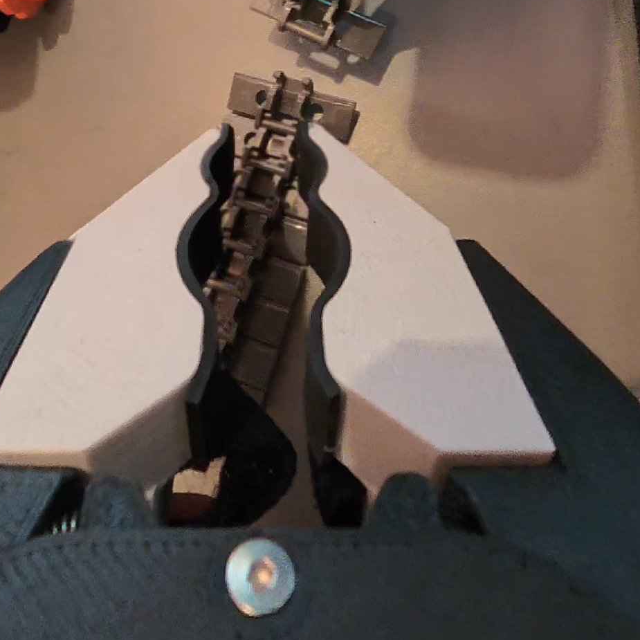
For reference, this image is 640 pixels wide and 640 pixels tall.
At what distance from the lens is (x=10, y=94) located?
171 mm

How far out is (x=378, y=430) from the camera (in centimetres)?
7.2

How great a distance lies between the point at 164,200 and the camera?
100 millimetres

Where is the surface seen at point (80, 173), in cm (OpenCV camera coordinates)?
(-7.8, -4.8, 16.9)

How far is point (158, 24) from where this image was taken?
0.531 ft

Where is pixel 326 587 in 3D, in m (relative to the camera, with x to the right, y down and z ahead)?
(0.000, 0.022, 0.056)

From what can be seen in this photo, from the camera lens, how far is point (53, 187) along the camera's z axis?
17.1cm

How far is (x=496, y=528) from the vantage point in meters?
0.07

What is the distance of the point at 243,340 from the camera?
16.3 centimetres

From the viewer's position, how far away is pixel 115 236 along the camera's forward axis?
0.301ft

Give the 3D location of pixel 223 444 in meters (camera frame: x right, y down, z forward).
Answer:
(-0.015, 0.017, 0.088)

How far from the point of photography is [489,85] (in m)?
0.15
